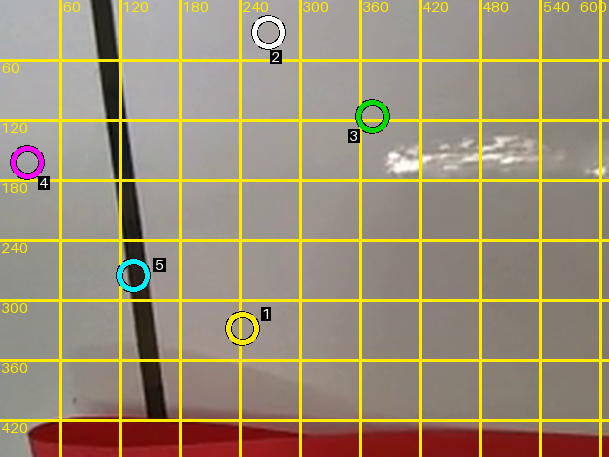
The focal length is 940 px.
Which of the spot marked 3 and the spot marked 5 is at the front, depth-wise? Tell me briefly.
Should be the spot marked 3.
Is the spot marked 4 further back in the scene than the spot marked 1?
yes
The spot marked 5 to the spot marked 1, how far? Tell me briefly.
About 1.9 cm, straight-line.
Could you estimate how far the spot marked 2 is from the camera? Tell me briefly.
Around 9.8 cm.
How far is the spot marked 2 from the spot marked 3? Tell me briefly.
About 1.6 cm.
